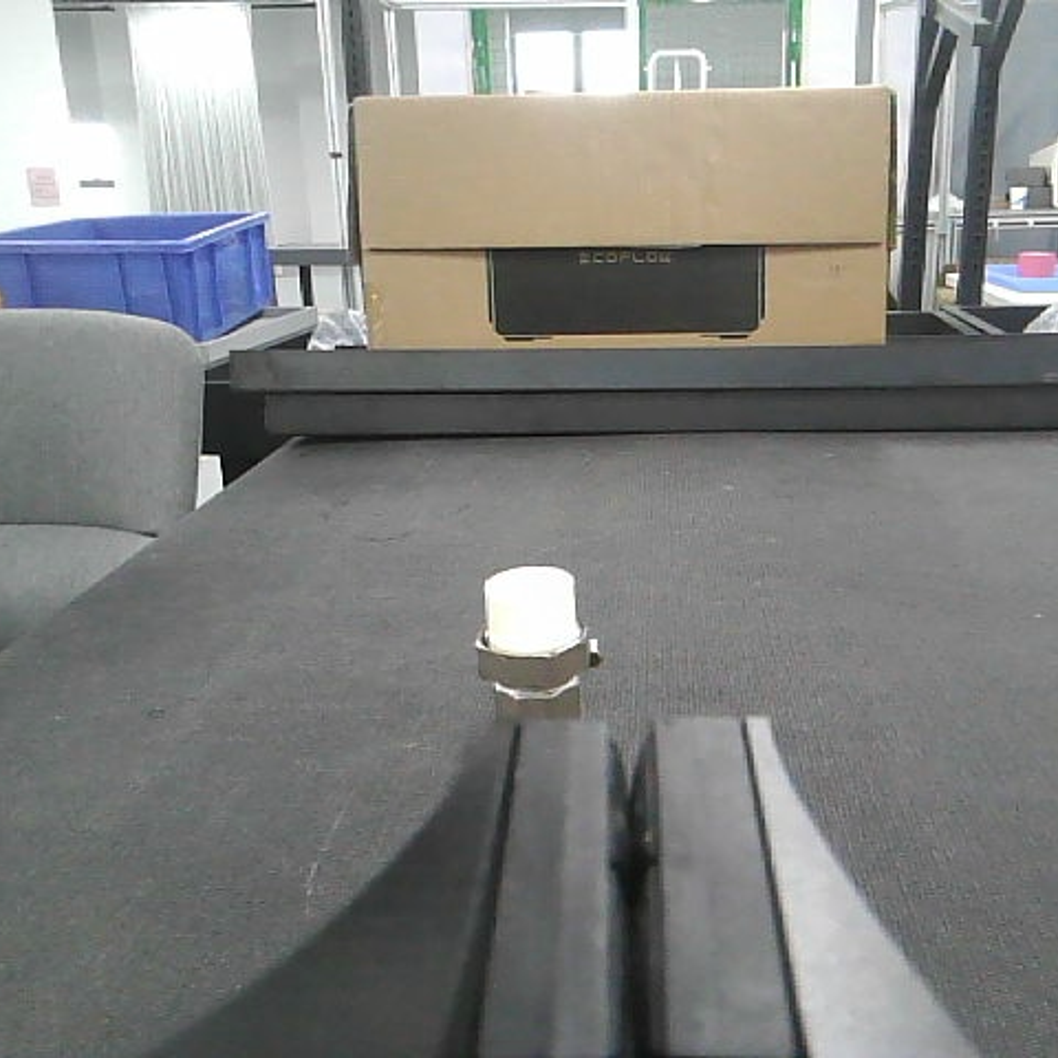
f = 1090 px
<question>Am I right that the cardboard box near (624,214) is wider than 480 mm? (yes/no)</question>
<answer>No</answer>
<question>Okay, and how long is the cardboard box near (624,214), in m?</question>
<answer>0.443 m</answer>
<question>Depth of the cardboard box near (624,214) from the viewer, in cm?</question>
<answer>89.3 cm</answer>
